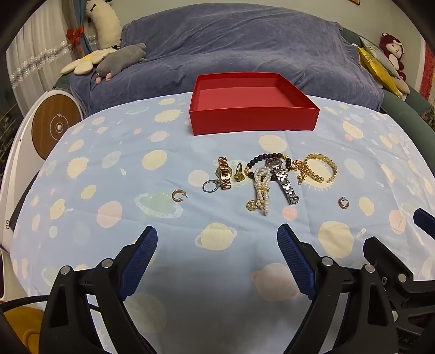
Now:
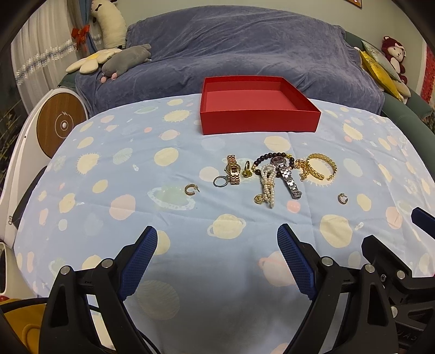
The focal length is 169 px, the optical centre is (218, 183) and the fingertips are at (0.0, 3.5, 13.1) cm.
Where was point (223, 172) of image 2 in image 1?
[213, 176]
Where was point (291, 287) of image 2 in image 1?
[285, 300]
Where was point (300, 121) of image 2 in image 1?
[298, 119]
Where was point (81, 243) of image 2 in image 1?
[70, 251]
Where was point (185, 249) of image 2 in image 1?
[171, 260]
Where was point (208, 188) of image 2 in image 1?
[197, 194]
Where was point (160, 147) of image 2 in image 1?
[149, 149]
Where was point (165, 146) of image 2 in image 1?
[154, 148]
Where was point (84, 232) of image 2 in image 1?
[73, 240]
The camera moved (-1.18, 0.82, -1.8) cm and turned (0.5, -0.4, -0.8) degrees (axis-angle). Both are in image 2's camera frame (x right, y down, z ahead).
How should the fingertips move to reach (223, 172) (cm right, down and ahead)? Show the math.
In image 1: (213, 176)
Lens distortion: small
With the camera's turn undone = (213, 176) rotated by (-0.5, 0.4, 0.8) degrees = (214, 177)
Shift in x = 214 - 223 = -9 px, too small to triangulate
Estimated depth ~ 24.8 cm
Right of the camera = (x - centre x) * depth / focal length = (223 - 218) * 24.8 / 169 = 0.7 cm
Down from the camera = (y - centre y) * depth / focal length = (172 - 183) * 24.8 / 169 = -1.6 cm
From the fingertips = (right, down, depth) - fingertips = (0.7, -1.6, 24.8) - (0.0, 3.5, 13.1) = (0.7, -5.1, 11.7) cm
Would the fingertips close on that exact spot? no
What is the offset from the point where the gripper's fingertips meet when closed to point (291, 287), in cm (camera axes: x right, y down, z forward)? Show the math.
In image 1: (285, 300)
Lens distortion: too large to triangulate
Estimated depth ~ 14.1 cm
Right of the camera ~ 7.7 cm
Down from the camera ~ 11.0 cm
From the fingertips = (right, down, depth) - fingertips = (7.7, 11.0, 14.1) - (0.0, 3.5, 13.1) = (7.7, 7.5, 1.0) cm
Would the fingertips close on that exact spot? no
